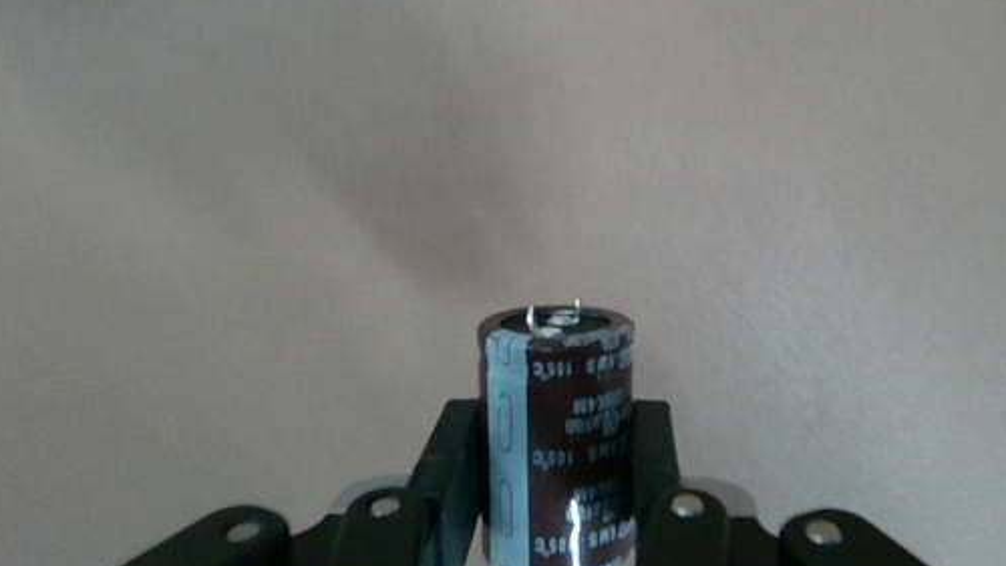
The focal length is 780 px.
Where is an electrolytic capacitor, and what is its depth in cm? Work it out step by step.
Position in the image: (554, 448)
Edges: (486, 446), (631, 444)
Apparent size = sqrt((631 - 486)^2 + (446 - 444)^2) = 145 px
True size ≈ 2.6 cm
Distance = focal length * true size / apparent size = 780 * 2.6 / 145 = 14.0 cm
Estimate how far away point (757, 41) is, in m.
0.225
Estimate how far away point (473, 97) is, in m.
0.222
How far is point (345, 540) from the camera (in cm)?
10.8
